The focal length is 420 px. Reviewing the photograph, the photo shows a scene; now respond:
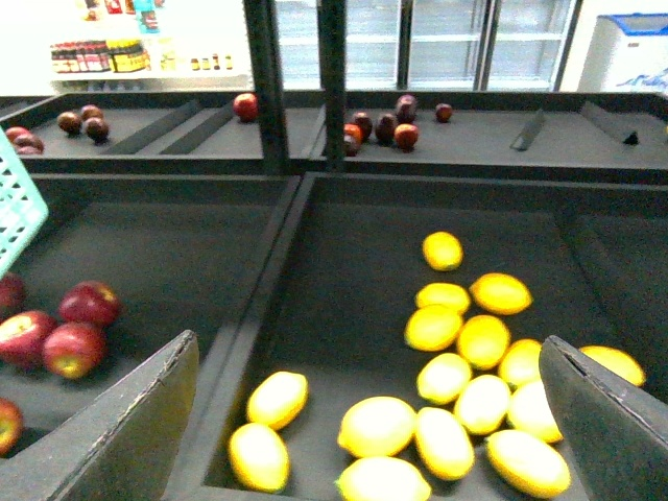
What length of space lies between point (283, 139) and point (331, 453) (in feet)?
2.099

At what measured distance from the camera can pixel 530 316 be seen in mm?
679

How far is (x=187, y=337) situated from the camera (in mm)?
94

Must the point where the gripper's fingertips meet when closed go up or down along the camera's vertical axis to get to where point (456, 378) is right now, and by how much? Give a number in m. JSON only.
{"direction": "down", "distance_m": 0.134}

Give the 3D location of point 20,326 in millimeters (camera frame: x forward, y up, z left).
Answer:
(593, -102, 453)

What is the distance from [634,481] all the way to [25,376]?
0.731m

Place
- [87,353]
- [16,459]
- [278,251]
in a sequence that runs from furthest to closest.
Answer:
[278,251] → [87,353] → [16,459]

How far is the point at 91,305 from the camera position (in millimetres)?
634

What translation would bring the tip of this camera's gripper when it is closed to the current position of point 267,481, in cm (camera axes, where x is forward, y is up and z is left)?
(32.4, -21.0, 7.7)

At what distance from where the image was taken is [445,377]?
526 millimetres

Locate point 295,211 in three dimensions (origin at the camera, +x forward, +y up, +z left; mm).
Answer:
(849, 90, 79)

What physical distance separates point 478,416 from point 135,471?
0.483 m

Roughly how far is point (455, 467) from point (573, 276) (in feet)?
1.629

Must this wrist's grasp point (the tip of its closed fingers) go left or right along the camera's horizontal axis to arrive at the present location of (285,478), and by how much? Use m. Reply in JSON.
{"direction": "left", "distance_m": 0.062}

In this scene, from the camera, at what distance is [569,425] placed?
9.0 cm

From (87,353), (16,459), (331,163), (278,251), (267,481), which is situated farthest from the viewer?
(331,163)

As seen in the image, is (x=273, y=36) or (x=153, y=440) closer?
(x=153, y=440)

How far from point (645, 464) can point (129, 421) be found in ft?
0.292

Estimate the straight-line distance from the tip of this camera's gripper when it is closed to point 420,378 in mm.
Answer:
479

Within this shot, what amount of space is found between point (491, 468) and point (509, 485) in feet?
0.080

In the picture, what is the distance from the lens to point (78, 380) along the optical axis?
1.913ft

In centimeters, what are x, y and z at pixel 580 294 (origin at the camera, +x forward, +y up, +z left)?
(72.4, -6.9, -43.3)

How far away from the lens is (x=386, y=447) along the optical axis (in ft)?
1.500

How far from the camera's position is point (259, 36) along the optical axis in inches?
30.79

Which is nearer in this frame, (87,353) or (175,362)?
(175,362)

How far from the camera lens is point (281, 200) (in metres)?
0.879

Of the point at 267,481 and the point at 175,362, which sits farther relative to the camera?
the point at 267,481
